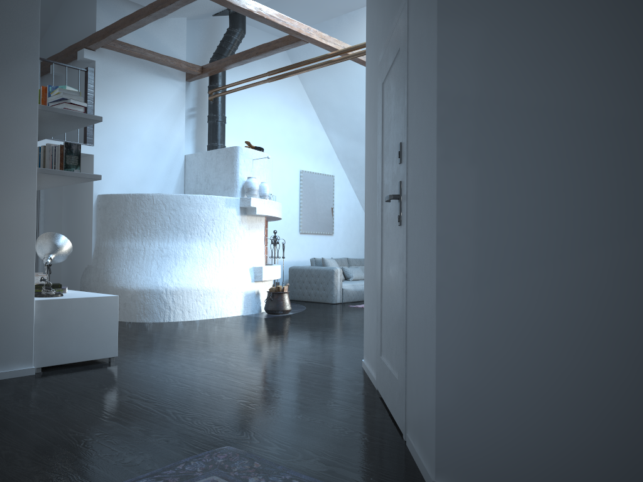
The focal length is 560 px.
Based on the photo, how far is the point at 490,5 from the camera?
187cm

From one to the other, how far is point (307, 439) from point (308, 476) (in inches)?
16.6

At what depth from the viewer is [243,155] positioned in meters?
7.69

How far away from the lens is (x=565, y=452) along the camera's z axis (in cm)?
168

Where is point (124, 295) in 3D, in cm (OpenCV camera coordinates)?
(-238, 66, 672)

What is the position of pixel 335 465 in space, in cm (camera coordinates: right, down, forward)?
(5, 90, 222)

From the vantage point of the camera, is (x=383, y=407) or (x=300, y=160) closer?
(x=383, y=407)

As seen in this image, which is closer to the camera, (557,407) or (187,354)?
(557,407)

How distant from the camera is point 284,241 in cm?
1020

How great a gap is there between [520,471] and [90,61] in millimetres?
7388

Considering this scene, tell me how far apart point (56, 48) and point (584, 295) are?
28.1ft

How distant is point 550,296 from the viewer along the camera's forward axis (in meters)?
1.72

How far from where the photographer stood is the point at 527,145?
1.78m

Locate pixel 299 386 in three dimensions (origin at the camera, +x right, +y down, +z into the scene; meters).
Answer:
(-0.14, 0.92, 3.54)

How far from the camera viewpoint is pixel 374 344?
12.0 ft

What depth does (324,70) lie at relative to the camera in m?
10.1

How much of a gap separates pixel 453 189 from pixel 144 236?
5828 mm

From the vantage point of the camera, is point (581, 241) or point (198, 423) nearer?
point (581, 241)

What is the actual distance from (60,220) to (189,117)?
8.03ft

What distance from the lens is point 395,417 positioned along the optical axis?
276cm

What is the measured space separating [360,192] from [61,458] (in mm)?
9782

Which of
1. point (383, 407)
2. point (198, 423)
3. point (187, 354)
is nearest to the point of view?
point (198, 423)

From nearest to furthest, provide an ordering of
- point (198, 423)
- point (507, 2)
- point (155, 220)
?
1. point (507, 2)
2. point (198, 423)
3. point (155, 220)
